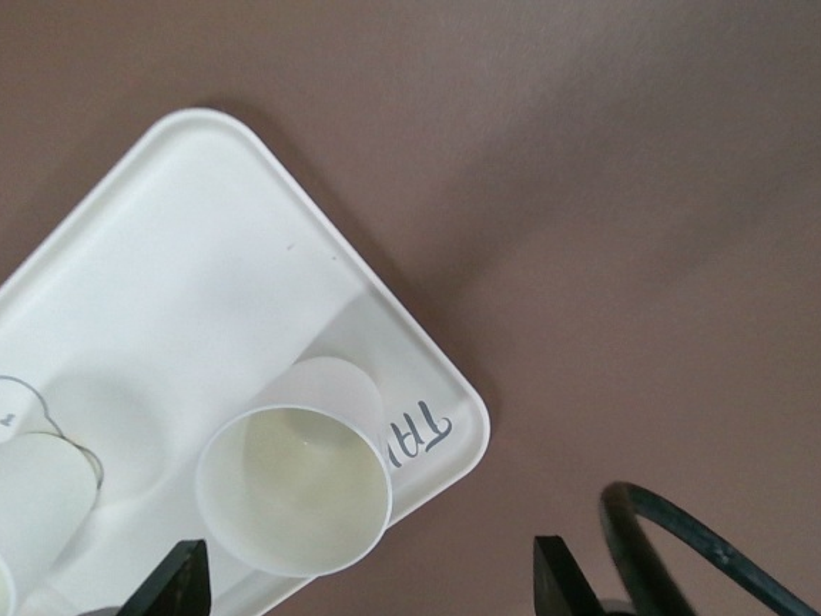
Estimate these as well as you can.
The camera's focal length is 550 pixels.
the tray near (176, 273) horizontal offset from tool tip:
10.0 cm left
EE vertical move in image to aim at the tray near (176, 273):
up
